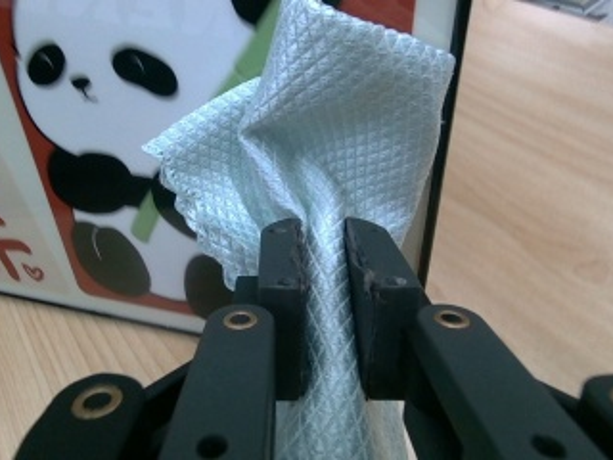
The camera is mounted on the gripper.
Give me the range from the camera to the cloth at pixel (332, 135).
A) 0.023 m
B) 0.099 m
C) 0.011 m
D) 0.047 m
B

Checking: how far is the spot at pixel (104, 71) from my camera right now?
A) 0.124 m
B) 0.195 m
A

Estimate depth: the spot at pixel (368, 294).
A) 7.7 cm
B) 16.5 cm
A

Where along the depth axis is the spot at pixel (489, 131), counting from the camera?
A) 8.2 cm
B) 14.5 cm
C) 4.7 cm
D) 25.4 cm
D

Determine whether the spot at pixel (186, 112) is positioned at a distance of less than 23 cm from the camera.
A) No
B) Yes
B

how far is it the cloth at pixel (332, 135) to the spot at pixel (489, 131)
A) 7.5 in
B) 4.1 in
A

